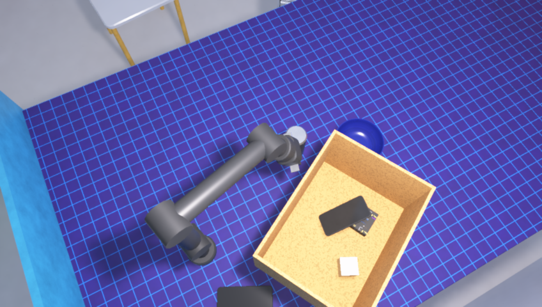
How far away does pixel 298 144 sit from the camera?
103.5 cm

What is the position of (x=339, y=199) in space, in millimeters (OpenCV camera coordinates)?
(212, 144, 1207)

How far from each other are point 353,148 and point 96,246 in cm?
79.9

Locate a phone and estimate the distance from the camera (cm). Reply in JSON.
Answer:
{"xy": [344, 215], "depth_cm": 114.4}

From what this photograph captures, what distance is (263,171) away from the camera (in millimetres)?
1242

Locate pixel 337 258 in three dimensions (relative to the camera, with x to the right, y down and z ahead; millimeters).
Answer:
(196, 307, 1140)

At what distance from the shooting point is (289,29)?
57.32 inches

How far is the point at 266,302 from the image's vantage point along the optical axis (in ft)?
3.564

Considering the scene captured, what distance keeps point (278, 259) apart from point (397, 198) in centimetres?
40.1

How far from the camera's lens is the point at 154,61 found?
139.2 cm

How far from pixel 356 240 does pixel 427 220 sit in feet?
0.763

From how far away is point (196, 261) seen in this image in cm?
110.0

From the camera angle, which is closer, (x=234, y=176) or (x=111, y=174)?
(x=234, y=176)

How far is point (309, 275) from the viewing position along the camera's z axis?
1.120m

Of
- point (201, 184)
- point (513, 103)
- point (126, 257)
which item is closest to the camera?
point (201, 184)

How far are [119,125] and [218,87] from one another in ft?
1.165

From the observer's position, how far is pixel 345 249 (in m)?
1.150

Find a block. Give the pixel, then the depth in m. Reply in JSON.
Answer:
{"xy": [348, 267], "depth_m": 1.085}

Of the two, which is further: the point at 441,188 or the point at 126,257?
the point at 441,188
